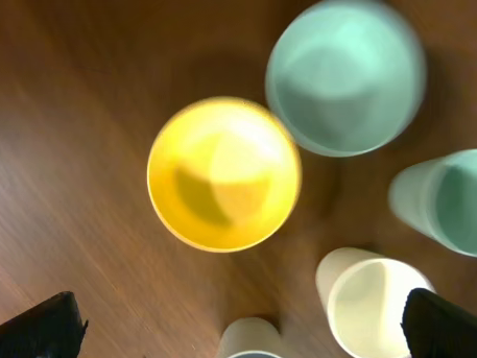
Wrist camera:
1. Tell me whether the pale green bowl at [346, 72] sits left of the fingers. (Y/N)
N.
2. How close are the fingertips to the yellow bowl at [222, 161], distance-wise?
Approximately 22.4 cm.
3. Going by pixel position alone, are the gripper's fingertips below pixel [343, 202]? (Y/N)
Y.
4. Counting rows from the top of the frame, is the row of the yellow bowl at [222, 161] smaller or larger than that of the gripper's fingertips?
Smaller.
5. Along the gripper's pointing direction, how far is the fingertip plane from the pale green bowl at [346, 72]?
Approximately 25.4 cm.
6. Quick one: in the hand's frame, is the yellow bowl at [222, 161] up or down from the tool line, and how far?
4.2 cm down.
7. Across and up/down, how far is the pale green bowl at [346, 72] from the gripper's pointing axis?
9.2 cm to the right and 3.1 cm up.
